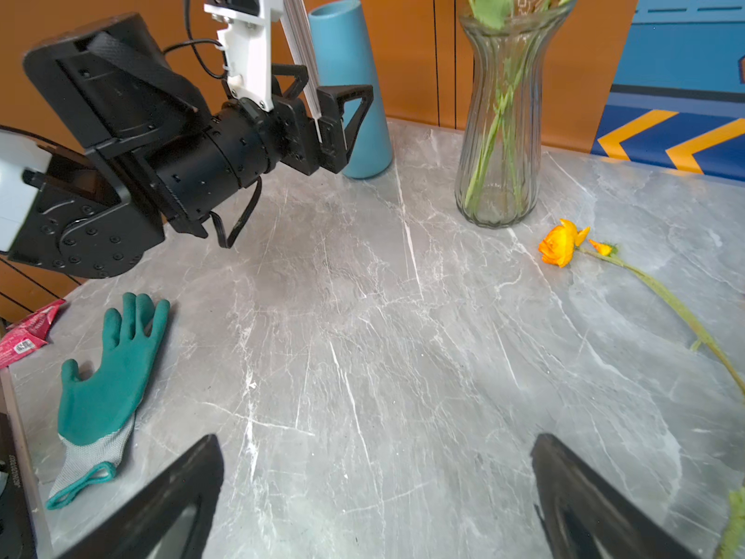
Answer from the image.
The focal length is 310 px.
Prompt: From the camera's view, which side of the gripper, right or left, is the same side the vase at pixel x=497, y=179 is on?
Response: right

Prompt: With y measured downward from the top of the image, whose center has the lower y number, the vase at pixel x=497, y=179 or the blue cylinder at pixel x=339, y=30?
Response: the blue cylinder

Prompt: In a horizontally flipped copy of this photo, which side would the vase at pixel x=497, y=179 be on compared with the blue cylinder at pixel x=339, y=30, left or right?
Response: left

